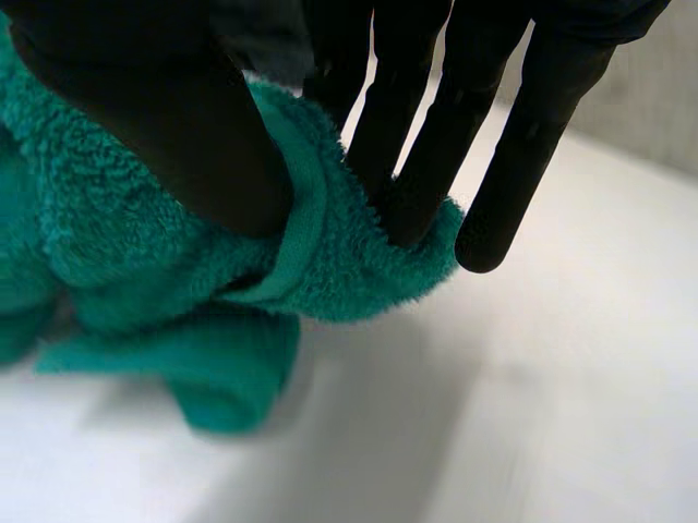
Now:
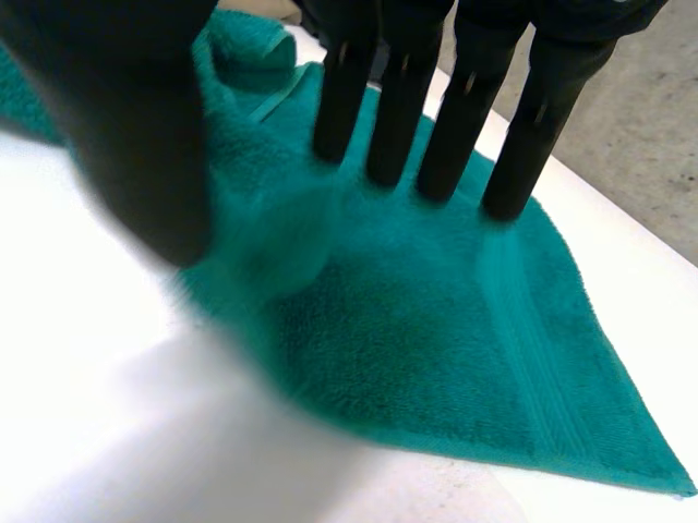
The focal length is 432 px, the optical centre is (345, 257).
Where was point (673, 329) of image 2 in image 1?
[654, 253]
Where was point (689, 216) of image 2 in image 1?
[631, 130]
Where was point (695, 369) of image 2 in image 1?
[686, 287]
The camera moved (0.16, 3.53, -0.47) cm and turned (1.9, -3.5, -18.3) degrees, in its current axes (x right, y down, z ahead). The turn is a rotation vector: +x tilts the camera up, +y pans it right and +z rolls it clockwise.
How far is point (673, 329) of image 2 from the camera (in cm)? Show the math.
Match in image 1: (654, 253)
Lens distortion: small
With the camera's turn undone = (654, 253) rotated by (-1.9, 3.5, 18.3) degrees = (679, 374)
Disparity in y = 374 - 329 = 45 px
Pixels from centre = 374 - 257 = 117 px
Depth = (focal length * move down - pixels from centre * move ahead) / disparity = (432 * 3.53 - 117 * (-0.47)) / 45 = (1524.96 - (-54.99)) / 45 = 1579.95 / 45 = 35.1 cm
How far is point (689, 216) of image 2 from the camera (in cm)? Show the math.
Match in image 1: (631, 130)
Lens distortion: small
With the camera's turn undone = (631, 130) rotated by (-1.9, 3.5, 18.3) degrees = (693, 244)
Disparity in y = 244 - 216 = 28 px
Pixels from centre = 244 - 257 = -13 px
Depth = (focal length * move down - pixels from centre * move ahead) / disparity = (432 * 3.53 - (-13) * (-0.47)) / 28 = (1524.96 - 6.11) / 28 = 1518.85 / 28 = 54.2 cm
